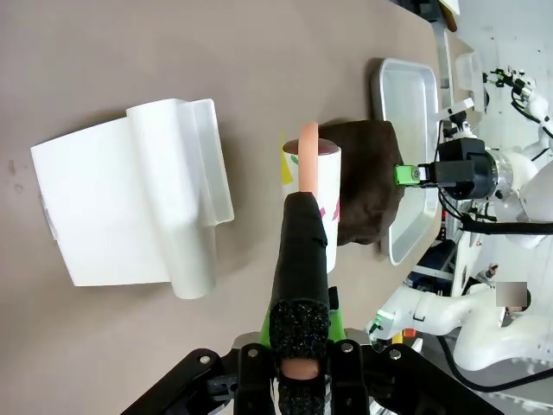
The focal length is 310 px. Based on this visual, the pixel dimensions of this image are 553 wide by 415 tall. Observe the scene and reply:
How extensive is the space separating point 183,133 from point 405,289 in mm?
844

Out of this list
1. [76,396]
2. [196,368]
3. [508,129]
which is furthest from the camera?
[508,129]

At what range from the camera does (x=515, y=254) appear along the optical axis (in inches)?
109.36

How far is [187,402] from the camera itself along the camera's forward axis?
0.08 meters

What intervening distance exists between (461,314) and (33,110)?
0.92m

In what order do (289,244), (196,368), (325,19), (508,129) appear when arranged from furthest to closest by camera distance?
(508,129) > (325,19) > (289,244) > (196,368)

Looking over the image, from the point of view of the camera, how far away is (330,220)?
0.705 feet

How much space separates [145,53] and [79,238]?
0.14 m

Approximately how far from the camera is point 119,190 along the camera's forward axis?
162 millimetres

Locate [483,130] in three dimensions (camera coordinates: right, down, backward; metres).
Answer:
(2.199, -0.874, -2.774)

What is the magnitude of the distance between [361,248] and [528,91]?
5.553 ft

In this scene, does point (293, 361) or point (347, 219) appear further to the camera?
point (347, 219)

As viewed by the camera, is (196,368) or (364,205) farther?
(364,205)

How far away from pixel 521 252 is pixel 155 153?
3.81m

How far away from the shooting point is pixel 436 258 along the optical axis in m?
2.13

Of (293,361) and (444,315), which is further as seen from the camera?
(444,315)

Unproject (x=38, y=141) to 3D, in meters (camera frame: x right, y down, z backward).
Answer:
(-0.156, -0.046, -0.160)

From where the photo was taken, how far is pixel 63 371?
0.18m

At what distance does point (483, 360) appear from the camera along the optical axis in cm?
58.0

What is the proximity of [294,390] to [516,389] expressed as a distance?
3559mm

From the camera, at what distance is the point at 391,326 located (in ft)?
2.70

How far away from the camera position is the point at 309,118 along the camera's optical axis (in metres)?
0.35

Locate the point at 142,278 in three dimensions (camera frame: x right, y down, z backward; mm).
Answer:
(-85, 42, -182)
